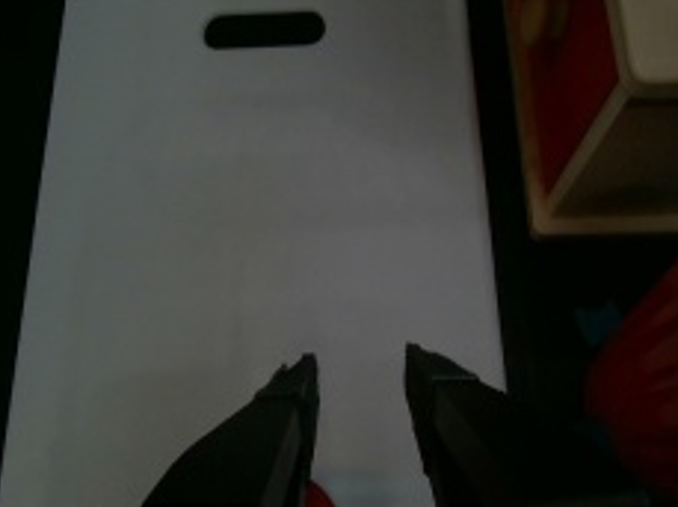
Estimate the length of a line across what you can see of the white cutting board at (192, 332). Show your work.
Physical size ≈ 25.0 cm
Opposite edges: (23, 311), (505, 371)
Apparent size = √((505 - 23)² + (371 - 311)²) = 486 px
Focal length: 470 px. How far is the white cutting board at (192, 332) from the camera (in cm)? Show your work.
Depth = focal length × physical size / apparent size = 470 × 25.0 / 486 = 24.2 cm
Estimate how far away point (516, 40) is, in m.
0.26
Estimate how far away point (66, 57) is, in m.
0.27
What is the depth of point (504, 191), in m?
0.25
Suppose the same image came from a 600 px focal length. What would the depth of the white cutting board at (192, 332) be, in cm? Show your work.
Depth = focal length × physical size / apparent size = 600 × 25.0 / 486 = 30.9 cm
